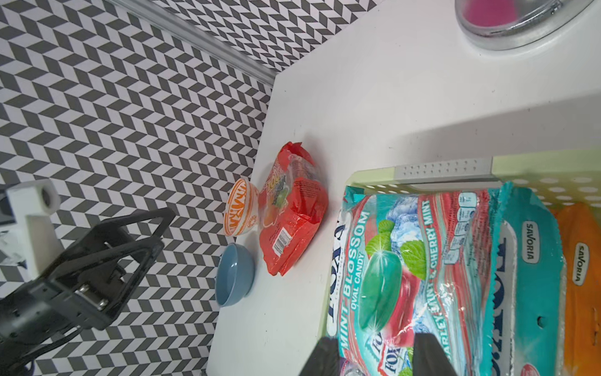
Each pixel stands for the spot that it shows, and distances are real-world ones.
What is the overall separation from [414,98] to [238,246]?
0.428 m

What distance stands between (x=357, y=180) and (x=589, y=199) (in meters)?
0.159

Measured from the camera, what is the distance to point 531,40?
20.8 cm

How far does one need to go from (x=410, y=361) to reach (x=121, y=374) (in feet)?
2.323

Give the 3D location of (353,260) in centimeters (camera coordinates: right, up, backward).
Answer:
(4.4, -5.3, -21.5)

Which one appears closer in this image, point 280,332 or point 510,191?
point 510,191

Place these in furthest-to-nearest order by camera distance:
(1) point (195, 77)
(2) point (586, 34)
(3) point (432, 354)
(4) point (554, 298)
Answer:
(1) point (195, 77), (2) point (586, 34), (4) point (554, 298), (3) point (432, 354)

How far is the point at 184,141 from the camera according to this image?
0.704 m

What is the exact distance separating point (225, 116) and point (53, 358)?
545 mm

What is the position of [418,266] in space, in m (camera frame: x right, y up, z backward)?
(0.077, -0.047, -0.169)

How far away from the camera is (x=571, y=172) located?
11.7cm

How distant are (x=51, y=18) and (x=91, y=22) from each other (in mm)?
52

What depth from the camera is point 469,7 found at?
254mm

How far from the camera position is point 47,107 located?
0.592 m

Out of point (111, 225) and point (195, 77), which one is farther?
point (195, 77)

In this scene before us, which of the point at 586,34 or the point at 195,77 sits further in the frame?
the point at 195,77

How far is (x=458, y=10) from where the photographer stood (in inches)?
10.49

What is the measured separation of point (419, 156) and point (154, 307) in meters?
0.655

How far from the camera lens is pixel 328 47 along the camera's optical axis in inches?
20.52

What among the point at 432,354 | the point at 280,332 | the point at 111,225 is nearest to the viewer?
the point at 432,354

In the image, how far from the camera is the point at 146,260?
0.363 m

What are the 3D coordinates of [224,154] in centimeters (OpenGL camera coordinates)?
(-18.0, 7.7, -74.9)

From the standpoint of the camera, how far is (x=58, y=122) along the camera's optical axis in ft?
1.966
